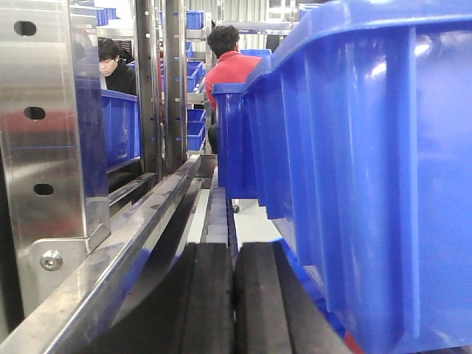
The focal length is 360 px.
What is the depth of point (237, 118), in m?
0.537
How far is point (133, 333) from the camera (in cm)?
7.2
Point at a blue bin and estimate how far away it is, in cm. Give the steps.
Position in the image: (237, 173)
Edge pixels: (226, 83), (239, 197)
Size in the image = √((239 - 226)² + (197 - 83)²) = 115 px
Real size ≈ 17.6 cm
Depth = focal length × real size / size in the image = 360 × 17.6 / 115 = 55.1 cm
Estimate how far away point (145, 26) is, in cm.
90.5
